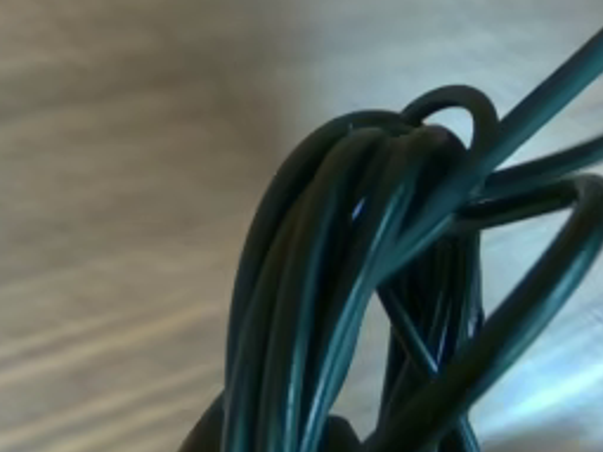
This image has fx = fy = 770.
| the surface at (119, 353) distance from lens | 0.238 m. |
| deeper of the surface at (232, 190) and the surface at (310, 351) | The surface at (232, 190). |
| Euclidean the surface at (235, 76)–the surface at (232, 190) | 0.038 m. |
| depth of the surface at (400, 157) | 0.098 m. |
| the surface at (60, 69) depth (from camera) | 0.233 m. |
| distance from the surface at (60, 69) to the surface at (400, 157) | 0.166 m. |
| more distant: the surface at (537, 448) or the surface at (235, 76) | The surface at (537, 448). |
